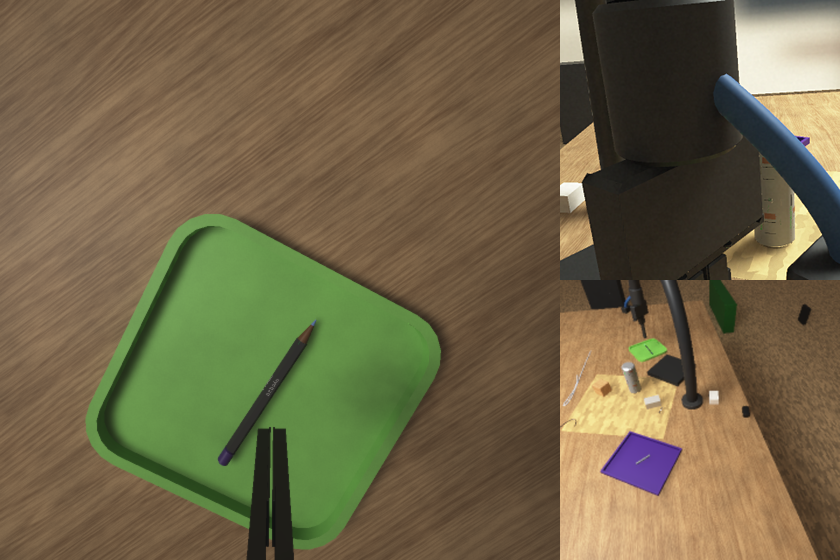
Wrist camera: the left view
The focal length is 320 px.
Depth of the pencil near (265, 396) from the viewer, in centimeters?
Approx. 18.4 cm

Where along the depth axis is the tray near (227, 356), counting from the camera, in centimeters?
Approx. 18.8 cm

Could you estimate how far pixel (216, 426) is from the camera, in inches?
Approx. 7.6 in

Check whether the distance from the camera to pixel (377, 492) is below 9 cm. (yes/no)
No

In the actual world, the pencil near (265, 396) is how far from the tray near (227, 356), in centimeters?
Approx. 3.2 cm

